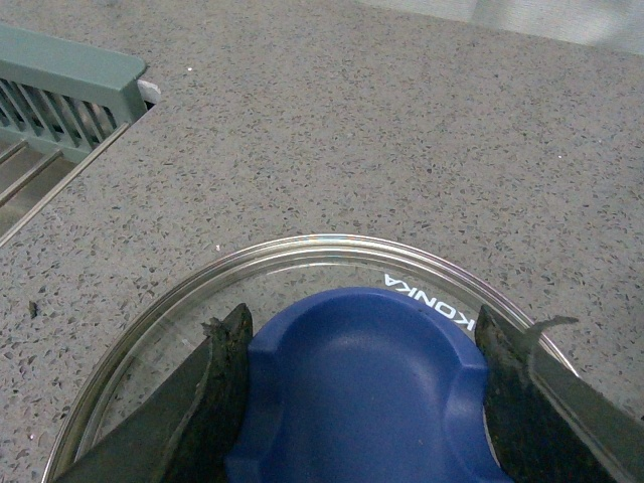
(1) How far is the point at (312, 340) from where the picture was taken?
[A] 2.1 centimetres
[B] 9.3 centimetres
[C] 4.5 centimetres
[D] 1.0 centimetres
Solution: [B] 9.3 centimetres
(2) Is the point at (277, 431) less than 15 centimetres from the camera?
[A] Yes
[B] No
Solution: [A] Yes
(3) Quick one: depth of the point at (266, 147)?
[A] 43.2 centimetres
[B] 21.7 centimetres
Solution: [B] 21.7 centimetres
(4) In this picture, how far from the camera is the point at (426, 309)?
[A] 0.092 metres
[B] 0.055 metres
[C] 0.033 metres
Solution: [A] 0.092 metres
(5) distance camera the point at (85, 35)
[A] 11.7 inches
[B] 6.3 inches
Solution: [A] 11.7 inches
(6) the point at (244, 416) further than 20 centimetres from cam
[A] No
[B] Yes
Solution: [A] No
